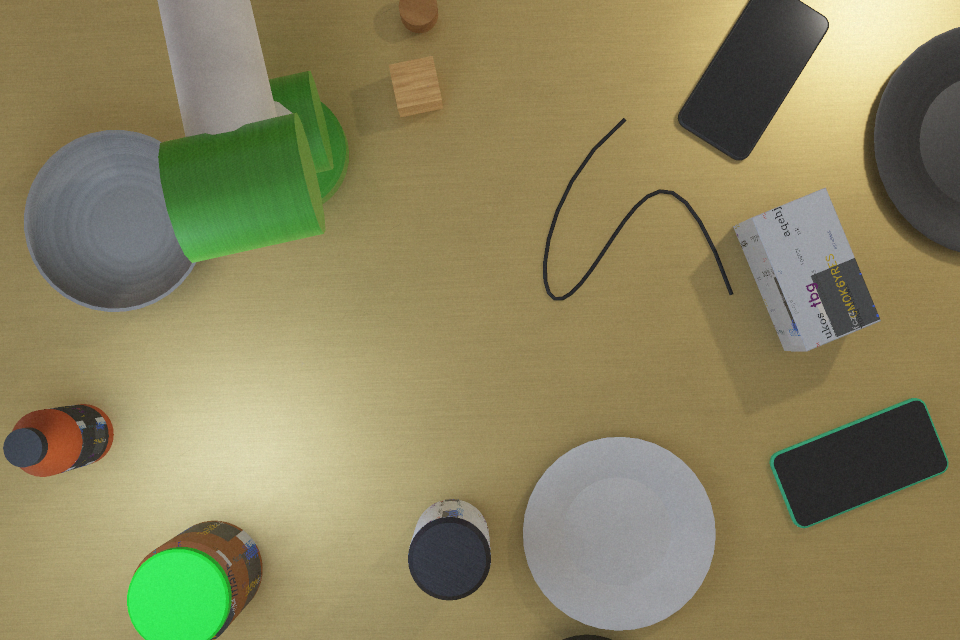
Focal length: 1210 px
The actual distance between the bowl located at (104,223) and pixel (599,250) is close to seventeen inches.
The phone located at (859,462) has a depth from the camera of forty-two inches.
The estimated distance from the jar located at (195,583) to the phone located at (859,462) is twenty-three inches.
